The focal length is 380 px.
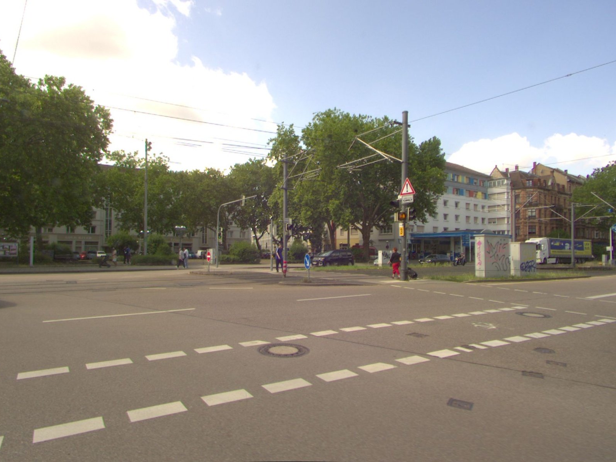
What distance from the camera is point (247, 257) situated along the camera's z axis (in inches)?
1622

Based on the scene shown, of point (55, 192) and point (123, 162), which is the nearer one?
point (55, 192)

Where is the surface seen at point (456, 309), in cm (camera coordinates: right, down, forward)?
(393, 200, 1019)

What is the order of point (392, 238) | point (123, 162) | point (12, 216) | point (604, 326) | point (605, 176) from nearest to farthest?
point (604, 326) < point (12, 216) < point (123, 162) < point (392, 238) < point (605, 176)

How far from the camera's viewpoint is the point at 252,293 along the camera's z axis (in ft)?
40.6

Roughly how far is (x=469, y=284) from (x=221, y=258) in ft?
91.8

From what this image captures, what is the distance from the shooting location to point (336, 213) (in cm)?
4704

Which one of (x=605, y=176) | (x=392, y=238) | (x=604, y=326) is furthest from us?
(x=605, y=176)

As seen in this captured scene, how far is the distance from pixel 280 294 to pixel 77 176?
2657 centimetres

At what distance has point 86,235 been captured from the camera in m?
77.2

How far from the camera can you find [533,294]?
46.5 ft

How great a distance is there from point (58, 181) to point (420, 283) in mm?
28611

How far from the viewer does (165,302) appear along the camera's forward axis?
32.5 ft

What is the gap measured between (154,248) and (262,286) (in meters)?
31.3

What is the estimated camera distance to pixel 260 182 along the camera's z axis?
67.3 metres

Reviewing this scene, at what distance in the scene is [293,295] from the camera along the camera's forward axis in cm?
1211

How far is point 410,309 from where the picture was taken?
9.95m

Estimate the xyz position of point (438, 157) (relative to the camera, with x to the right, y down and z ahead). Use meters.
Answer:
(17.39, -9.44, 51.66)

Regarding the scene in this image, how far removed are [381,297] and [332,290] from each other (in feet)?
6.85

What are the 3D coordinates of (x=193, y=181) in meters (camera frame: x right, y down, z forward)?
(-21.23, -8.87, 69.08)

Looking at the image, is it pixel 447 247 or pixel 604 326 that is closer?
pixel 604 326

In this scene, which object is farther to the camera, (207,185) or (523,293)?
(207,185)

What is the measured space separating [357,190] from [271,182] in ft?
76.9
